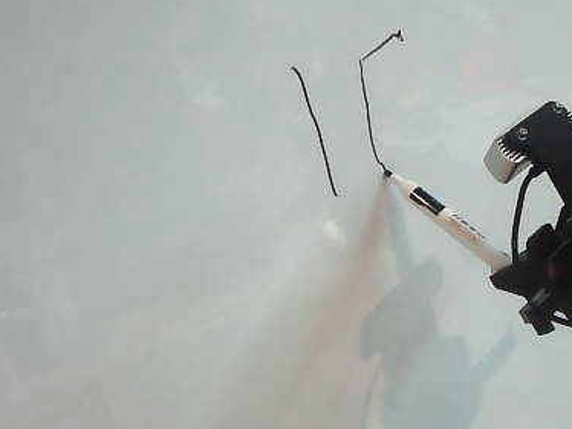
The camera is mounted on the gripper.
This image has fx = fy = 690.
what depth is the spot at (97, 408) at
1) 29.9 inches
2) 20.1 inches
2
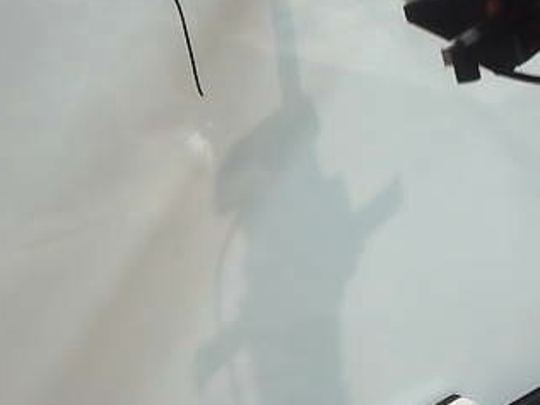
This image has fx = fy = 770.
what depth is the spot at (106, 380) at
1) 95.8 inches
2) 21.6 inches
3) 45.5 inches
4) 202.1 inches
2
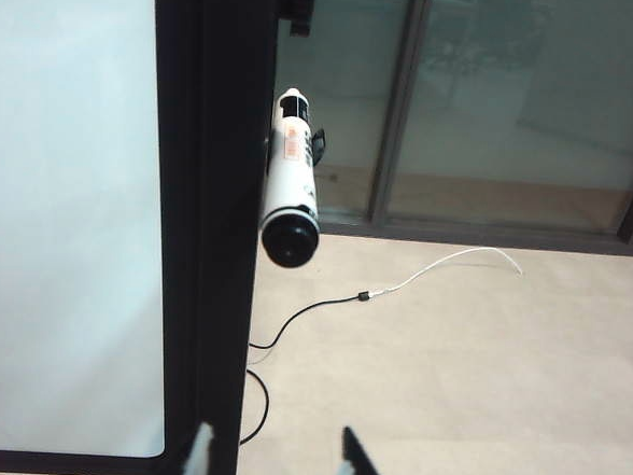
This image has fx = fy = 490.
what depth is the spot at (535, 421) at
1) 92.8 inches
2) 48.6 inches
2
